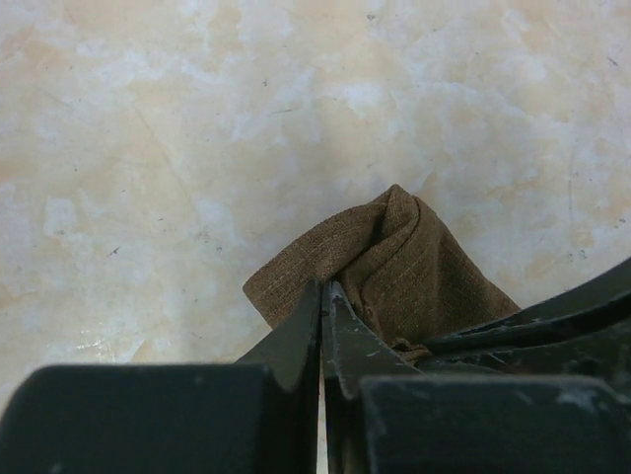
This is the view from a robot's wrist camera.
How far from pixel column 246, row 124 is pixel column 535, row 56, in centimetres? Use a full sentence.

The distance from pixel column 535, row 56 to pixel column 246, row 124 is 15.2 centimetres.

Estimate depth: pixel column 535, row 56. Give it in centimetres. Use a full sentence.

Pixel column 535, row 56 is at a depth of 21.5 centimetres.

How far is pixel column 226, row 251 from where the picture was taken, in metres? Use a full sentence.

From the viewpoint of this photo, pixel column 226, row 251 is 0.189 metres away.

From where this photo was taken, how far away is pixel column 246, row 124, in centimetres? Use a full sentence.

From the viewpoint of this photo, pixel column 246, row 124 is 19.7 centimetres away.

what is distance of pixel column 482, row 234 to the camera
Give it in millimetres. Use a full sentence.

In this image, the depth of pixel column 482, row 234 is roughly 199 millimetres.

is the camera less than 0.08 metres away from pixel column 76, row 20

No.

